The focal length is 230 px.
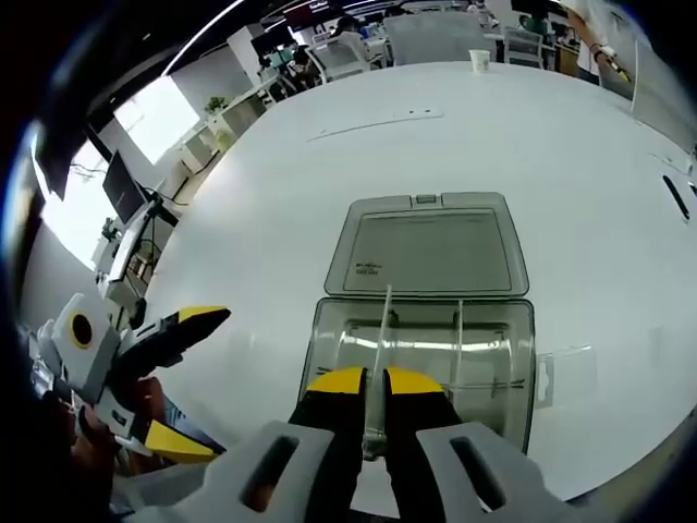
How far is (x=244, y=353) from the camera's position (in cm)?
22.8

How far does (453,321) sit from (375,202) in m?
0.148

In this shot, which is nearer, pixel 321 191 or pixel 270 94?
pixel 321 191

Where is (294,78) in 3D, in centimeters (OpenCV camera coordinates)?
(-128.0, -325.2, 291.8)

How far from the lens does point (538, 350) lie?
0.472 ft

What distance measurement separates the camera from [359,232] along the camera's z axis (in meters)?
0.235

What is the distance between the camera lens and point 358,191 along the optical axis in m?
0.304

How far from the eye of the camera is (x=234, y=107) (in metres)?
2.641

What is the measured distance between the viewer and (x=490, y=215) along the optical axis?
19.6 centimetres

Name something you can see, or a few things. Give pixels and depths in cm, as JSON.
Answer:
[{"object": "divider", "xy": [380, 360], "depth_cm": 18.5}, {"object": "fixture", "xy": [496, 360], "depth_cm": 15.5}, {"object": "desk", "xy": [272, 218], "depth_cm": 33.6}]

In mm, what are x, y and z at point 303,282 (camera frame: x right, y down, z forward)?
(-72, 22, 253)

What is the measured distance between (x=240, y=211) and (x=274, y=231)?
14.2cm

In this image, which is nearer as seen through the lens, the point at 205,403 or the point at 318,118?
the point at 205,403

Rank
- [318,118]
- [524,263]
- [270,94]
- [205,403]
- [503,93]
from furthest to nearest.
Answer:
[270,94] > [318,118] > [503,93] > [205,403] > [524,263]

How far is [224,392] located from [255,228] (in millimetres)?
254

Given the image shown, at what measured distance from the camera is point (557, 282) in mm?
164

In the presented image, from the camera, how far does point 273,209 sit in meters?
0.348

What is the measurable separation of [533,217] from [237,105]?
4273 millimetres
